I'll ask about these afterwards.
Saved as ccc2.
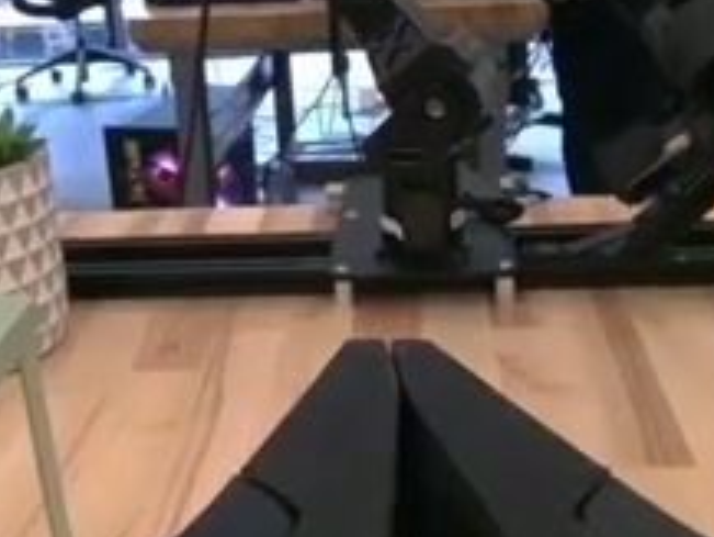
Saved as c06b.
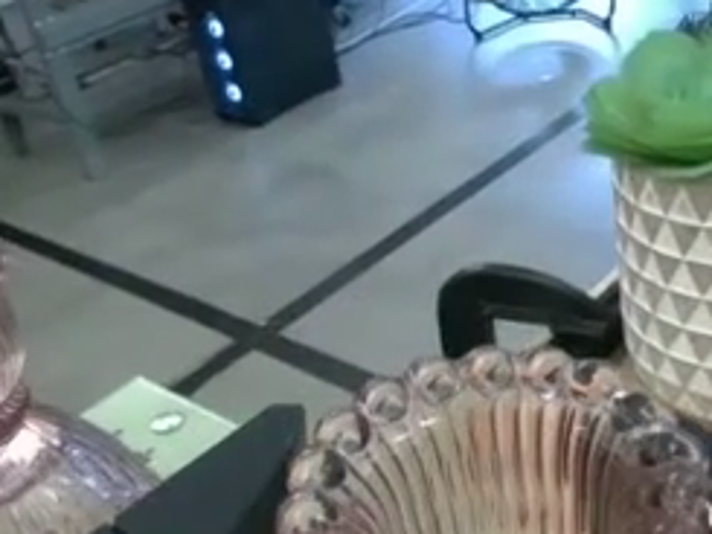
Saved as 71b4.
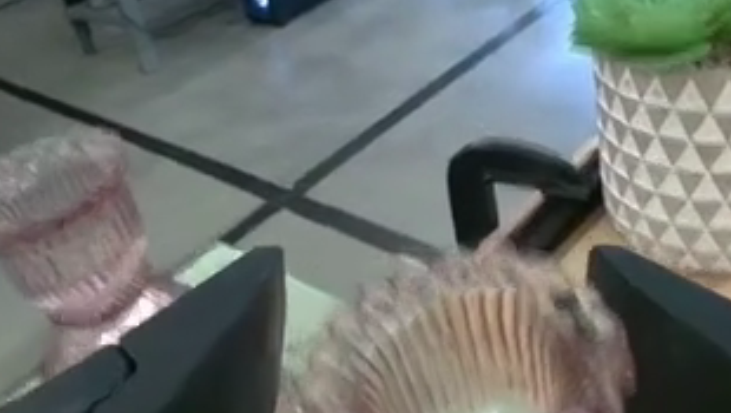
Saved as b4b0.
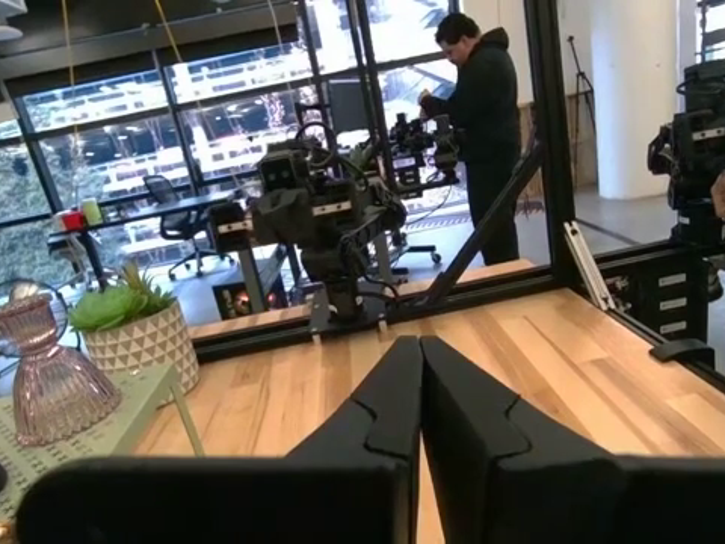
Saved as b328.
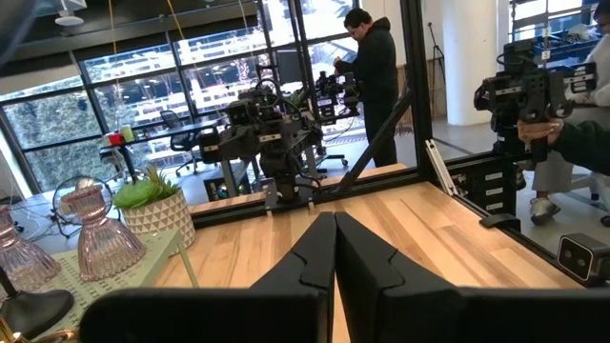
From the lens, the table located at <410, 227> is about 60.5cm away.
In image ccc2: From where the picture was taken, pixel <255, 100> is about 278.7cm away.
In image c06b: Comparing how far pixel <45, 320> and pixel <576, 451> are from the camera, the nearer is pixel <576, 451>.
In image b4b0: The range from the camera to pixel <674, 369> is 51.7cm.
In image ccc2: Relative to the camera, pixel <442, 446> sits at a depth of 8.3cm.
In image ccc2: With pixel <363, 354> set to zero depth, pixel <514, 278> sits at 63.4cm.
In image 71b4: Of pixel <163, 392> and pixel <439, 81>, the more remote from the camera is pixel <439, 81>.
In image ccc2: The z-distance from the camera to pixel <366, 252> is 74.6cm.
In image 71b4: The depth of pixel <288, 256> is 201.6cm.
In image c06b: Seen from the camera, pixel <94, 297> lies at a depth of 261.2cm.
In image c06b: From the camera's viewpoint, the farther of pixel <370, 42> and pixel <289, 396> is pixel <370, 42>.
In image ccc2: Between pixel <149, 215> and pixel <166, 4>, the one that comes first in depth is pixel <149, 215>.
